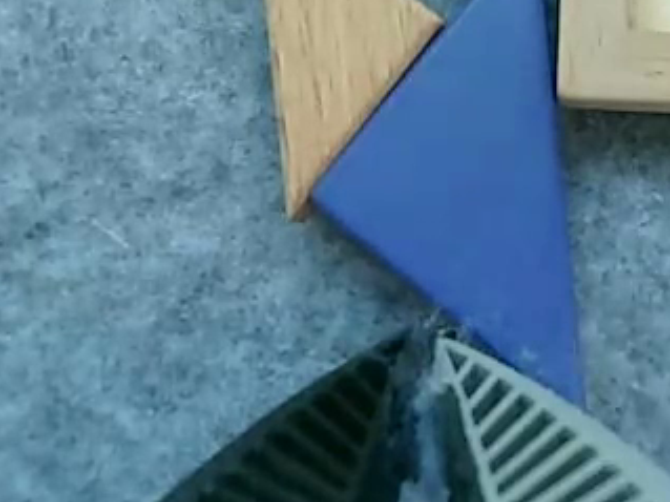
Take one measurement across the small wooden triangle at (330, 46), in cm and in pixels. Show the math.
Physical size ≈ 2.2 cm
Edges: (272, 53), (431, 36)
Apparent size = √((431 − 272)² + (53 − 36)²) = 160 px
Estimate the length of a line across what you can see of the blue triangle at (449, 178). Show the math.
Physical size ≈ 3.3 cm
Edges: (313, 192), (559, 167)
Apparent size = √((559 − 313)² + (192 − 167)²) = 247 px
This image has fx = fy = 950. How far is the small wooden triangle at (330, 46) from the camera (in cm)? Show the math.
Depth = focal length × physical size / apparent size = 950 × 2.2 / 160 = 13.1 cm
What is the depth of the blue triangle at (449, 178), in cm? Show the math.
Depth = focal length × physical size / apparent size = 950 × 3.3 / 247 = 12.7 cm
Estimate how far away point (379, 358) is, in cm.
11.9
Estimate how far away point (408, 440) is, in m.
0.118
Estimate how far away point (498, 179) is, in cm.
12.6
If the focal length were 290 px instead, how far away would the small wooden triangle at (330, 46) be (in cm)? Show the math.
Depth = focal length × physical size / apparent size = 290 × 2.2 / 160 = 4.0 cm
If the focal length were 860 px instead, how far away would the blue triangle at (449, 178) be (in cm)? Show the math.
Depth = focal length × physical size / apparent size = 860 × 3.3 / 247 = 11.5 cm
